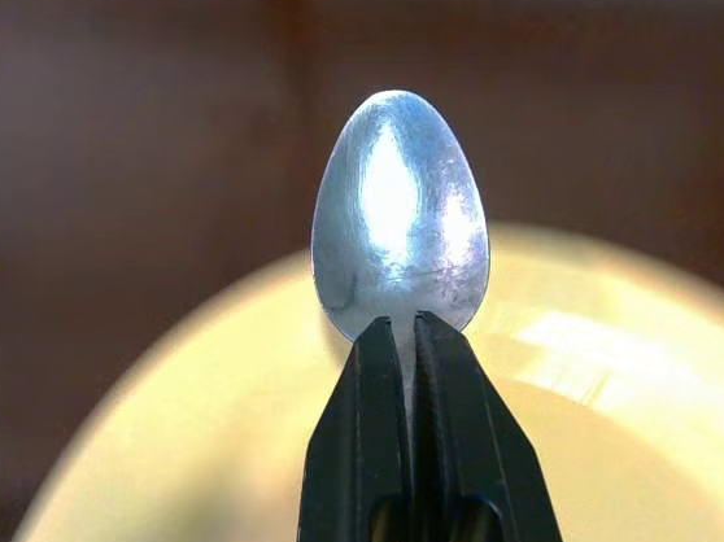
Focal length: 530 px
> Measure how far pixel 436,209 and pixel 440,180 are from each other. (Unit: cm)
0.7 cm
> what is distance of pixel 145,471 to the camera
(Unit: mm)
134 mm
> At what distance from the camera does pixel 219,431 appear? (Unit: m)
0.139 m
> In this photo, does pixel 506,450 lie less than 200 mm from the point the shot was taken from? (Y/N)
Y
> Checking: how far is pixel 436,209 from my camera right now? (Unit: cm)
12.0 cm
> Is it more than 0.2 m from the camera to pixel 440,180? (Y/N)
N
